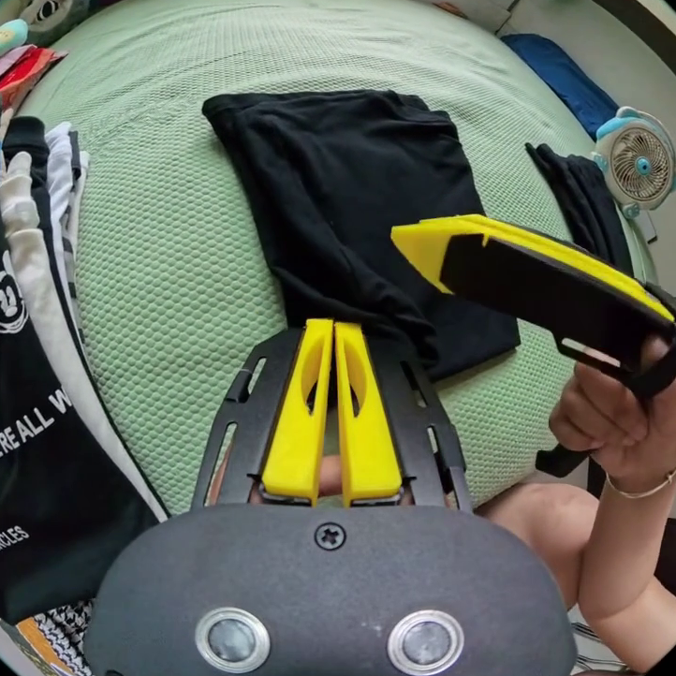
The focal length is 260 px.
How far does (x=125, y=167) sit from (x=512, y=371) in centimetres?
47.2

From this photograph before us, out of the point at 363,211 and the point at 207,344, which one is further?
the point at 363,211

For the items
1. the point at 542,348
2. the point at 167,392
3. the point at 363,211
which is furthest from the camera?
the point at 542,348

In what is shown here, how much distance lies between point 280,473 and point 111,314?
209mm

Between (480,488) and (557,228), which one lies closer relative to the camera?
(480,488)

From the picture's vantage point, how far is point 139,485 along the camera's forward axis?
5.57 inches

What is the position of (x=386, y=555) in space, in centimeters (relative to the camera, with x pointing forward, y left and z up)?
(4.3, -1.0, -4.5)

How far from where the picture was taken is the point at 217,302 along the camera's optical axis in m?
0.198

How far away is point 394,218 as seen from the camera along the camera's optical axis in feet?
0.761

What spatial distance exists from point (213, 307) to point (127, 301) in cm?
7.7

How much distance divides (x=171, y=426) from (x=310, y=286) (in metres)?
0.161

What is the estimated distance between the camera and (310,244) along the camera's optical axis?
19.8cm

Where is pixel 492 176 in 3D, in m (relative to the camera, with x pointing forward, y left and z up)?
(0.297, -0.218, 0.228)

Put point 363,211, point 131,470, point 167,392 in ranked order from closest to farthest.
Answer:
point 131,470 → point 167,392 → point 363,211

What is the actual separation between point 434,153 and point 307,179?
0.162 metres

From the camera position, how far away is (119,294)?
173 mm

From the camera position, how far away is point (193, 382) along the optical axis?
191 millimetres

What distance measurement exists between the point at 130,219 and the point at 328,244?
182 mm

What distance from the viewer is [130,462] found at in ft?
0.472

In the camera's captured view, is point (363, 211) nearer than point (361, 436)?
No

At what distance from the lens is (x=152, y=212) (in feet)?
0.610

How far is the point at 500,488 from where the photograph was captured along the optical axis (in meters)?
0.257

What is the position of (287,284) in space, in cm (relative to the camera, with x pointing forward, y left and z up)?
(20.4, 3.9, 4.2)
